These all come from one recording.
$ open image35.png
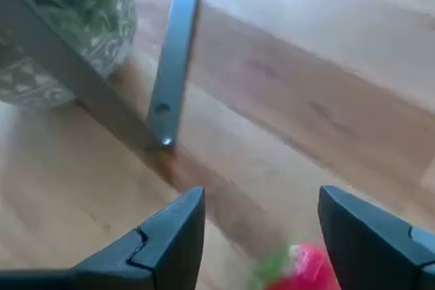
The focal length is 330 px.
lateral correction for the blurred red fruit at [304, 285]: right
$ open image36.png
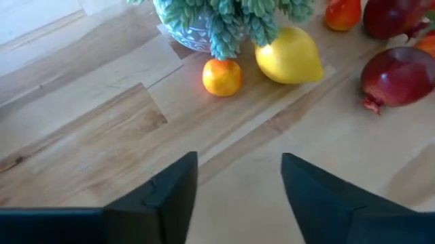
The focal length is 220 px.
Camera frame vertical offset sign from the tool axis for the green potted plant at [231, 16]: up
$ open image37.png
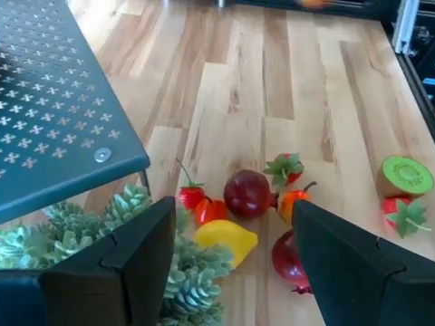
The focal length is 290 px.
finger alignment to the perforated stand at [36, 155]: 11.0cm left and 0.4cm up
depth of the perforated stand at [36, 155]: 16.8cm
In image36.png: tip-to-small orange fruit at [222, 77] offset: 0.8cm left, 3.1cm up and 7.9cm forward
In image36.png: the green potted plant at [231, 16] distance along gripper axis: 5.1cm
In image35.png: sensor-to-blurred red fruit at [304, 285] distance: 10.7cm
